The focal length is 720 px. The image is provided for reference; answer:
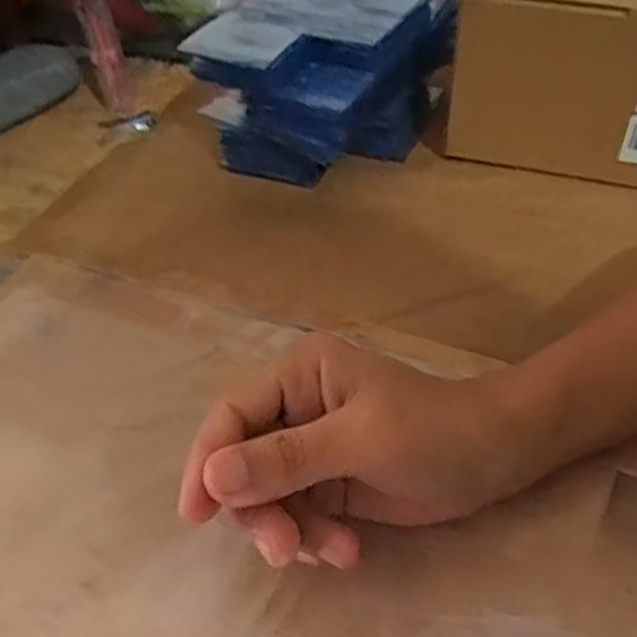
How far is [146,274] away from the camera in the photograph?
0.44 meters

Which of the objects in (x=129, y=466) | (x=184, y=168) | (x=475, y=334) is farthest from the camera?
(x=184, y=168)

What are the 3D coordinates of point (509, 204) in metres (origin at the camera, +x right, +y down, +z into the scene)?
(0.121, -0.072, 0.463)

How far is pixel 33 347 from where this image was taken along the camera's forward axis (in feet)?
1.31

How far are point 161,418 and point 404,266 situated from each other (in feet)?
0.54

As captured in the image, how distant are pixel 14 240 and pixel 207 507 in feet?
1.08

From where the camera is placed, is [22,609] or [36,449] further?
[36,449]

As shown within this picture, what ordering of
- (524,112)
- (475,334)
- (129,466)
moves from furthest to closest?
(524,112) > (475,334) > (129,466)

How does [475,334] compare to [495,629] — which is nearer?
[495,629]

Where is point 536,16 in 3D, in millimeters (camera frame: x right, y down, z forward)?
(124, -170, 424)

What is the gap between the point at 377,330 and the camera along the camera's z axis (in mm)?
386

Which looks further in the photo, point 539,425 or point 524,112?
point 524,112

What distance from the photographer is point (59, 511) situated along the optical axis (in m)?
0.32

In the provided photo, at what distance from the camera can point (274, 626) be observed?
27.2cm

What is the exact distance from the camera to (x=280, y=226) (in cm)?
45.8

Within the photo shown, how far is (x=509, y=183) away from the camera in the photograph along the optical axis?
0.48 metres

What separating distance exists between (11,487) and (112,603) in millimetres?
84

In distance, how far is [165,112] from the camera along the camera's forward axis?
60.0 centimetres

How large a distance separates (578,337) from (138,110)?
439 millimetres

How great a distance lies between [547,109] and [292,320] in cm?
21.4

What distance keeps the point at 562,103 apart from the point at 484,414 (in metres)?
0.27

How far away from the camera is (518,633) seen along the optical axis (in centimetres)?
26.3

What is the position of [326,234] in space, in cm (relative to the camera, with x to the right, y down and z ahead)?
(0.5, -5.1, 45.0)
